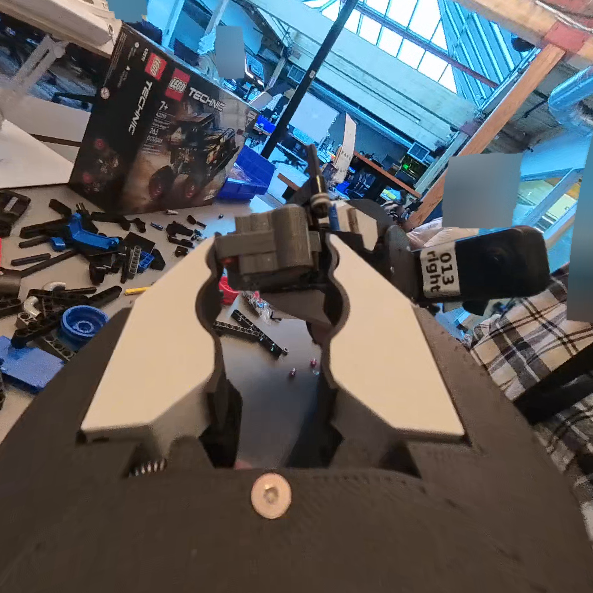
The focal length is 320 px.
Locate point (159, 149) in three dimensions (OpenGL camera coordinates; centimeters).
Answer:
(-16.7, 18.0, -36.4)

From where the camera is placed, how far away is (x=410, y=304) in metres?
0.097

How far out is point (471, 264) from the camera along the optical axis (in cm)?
23.1

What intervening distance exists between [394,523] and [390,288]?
64 mm

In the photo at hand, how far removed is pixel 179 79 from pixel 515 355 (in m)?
0.437

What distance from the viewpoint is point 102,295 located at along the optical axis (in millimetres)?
256

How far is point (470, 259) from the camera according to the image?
0.230m

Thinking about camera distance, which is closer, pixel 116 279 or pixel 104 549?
pixel 104 549

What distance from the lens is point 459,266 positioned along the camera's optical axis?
0.237 m

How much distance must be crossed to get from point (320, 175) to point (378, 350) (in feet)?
0.254

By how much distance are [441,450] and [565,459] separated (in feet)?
0.780

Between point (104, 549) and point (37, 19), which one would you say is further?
point (37, 19)

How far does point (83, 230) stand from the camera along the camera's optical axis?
0.305 meters

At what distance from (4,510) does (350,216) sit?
0.184m

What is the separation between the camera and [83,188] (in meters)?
0.363

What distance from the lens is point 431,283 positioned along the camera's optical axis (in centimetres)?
25.5

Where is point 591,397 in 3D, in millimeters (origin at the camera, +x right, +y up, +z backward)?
(200, -66, -243)

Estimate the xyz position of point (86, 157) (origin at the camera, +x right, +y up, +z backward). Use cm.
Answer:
(-24.8, 16.5, -34.9)

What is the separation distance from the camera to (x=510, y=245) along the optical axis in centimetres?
20.9

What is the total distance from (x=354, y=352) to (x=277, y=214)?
2.38 inches
